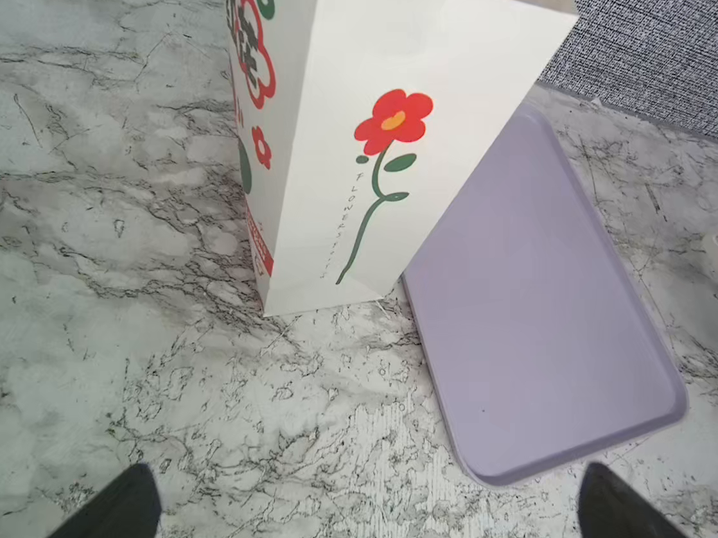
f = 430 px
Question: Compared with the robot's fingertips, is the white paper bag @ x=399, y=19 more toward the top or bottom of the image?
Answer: The white paper bag @ x=399, y=19 is nearer the top of the image than the robot's fingertips.

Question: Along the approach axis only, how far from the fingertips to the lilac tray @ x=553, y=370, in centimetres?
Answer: Roughly 25.2 cm.

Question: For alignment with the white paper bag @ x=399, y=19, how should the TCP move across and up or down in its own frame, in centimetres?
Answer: Move the gripper 1.5 cm right and 8.5 cm up.

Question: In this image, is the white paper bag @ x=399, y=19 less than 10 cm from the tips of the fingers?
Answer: No

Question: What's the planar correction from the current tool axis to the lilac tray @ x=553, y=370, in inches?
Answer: The in-plane displacement from the gripper axis to the lilac tray @ x=553, y=370 amounts to 7.2 in right and 7.8 in down.

